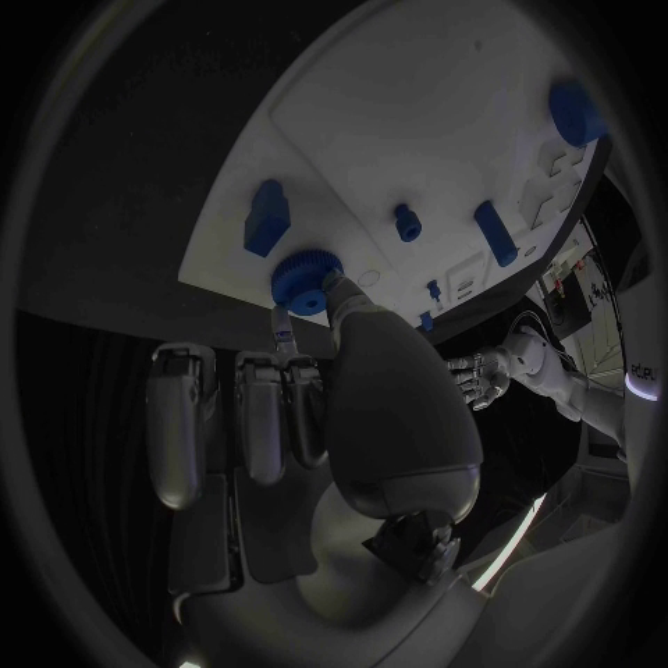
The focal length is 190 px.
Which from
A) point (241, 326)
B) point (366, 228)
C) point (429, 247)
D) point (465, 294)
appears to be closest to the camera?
point (366, 228)

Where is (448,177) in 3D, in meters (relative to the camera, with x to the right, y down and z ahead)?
(0.066, -0.069, 0.077)

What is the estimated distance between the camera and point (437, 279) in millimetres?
211

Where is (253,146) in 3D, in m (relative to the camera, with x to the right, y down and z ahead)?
(-0.033, -0.066, 0.063)

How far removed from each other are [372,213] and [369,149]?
0.107 ft

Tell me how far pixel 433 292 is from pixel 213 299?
0.244 metres

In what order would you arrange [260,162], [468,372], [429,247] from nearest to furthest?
[260,162] → [429,247] → [468,372]

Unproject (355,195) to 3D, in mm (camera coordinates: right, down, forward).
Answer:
(13, -54, 82)

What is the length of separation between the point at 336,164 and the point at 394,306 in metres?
0.208

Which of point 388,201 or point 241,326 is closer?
point 388,201

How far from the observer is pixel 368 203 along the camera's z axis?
8.8 centimetres

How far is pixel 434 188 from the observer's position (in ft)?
0.274

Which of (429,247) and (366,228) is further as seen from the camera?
(429,247)

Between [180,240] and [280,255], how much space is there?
0.070m

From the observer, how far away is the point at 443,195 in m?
0.088

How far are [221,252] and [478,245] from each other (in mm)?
246

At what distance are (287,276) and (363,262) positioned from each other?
6.7cm

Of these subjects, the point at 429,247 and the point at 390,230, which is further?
the point at 429,247

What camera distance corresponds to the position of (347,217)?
4.32 inches

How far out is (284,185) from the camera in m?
0.083

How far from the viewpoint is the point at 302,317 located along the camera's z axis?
21.7cm

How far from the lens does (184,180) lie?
6.5 cm

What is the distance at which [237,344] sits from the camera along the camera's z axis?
242mm
